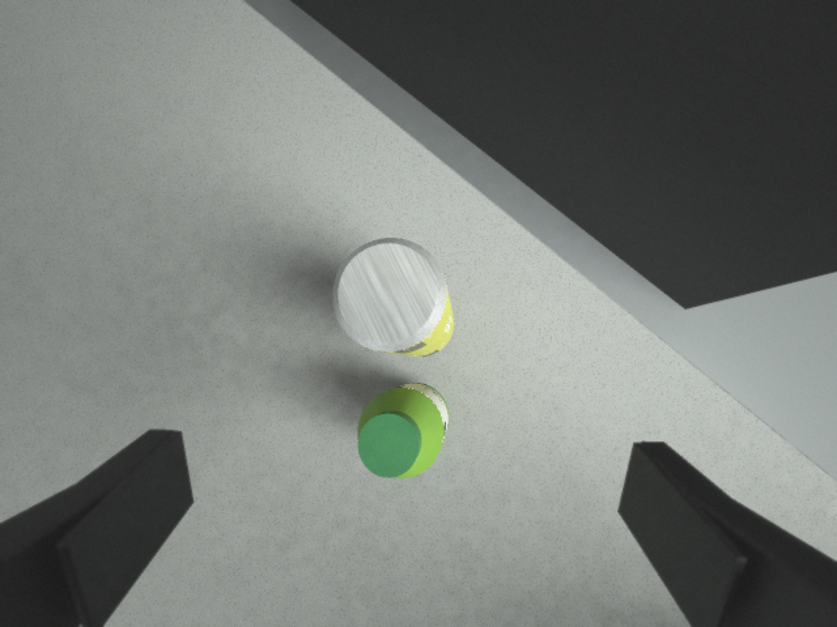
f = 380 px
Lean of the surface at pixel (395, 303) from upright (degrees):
90
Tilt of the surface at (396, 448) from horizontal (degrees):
0
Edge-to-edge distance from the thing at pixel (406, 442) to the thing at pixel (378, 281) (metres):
0.020
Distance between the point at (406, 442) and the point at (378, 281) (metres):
0.078
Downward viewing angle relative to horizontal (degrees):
80
